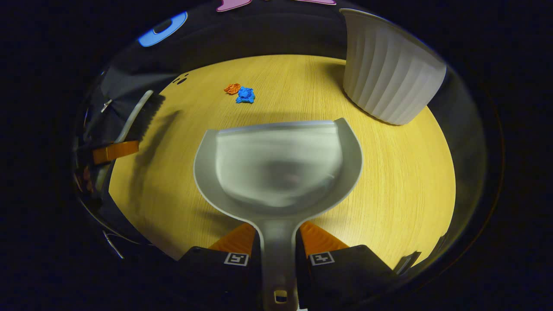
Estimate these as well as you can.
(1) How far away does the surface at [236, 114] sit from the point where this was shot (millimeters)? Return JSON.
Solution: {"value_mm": 242}
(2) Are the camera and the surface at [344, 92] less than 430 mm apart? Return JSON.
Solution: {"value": true}
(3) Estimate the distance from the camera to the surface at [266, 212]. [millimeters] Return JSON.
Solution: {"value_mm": 148}
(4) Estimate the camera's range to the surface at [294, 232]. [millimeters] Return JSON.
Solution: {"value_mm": 101}
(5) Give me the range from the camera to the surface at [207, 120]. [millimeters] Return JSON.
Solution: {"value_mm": 246}
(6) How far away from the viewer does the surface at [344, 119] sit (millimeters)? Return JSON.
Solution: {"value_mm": 163}
